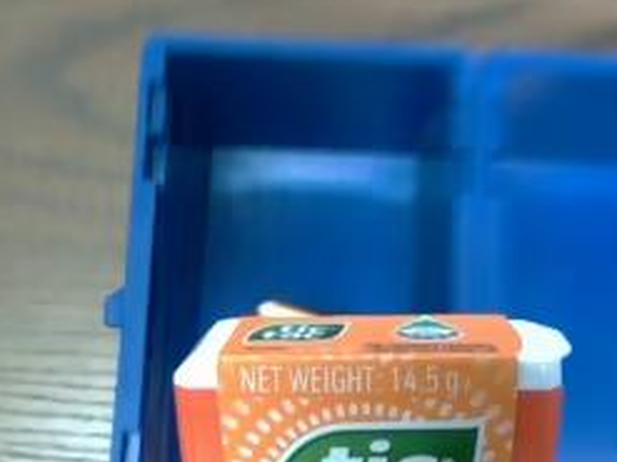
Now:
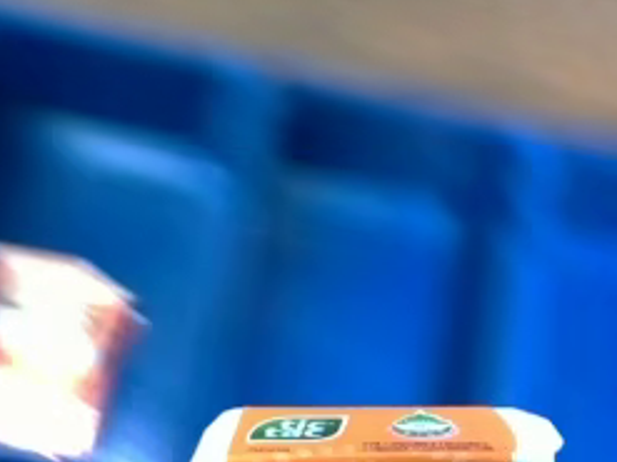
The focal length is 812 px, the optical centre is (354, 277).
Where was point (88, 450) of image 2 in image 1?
out of view
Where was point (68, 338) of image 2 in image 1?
hidden
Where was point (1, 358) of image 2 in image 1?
hidden
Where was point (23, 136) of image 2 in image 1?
[215, 166]
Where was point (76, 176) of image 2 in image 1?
[274, 200]
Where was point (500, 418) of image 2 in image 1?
on the gripper
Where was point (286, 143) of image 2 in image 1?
[495, 130]
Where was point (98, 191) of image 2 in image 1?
[300, 212]
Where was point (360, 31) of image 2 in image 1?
out of view
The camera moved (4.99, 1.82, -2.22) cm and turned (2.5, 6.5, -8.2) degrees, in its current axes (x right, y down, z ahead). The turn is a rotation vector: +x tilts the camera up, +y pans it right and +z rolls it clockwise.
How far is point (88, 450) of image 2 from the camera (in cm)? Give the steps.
Match in image 1: out of view, so can't triangulate
Depth by eye ≈ 29.7 cm
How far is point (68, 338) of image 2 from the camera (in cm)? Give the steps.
Match in image 1: hidden, so can't triangulate
Depth by eye ≈ 27.3 cm
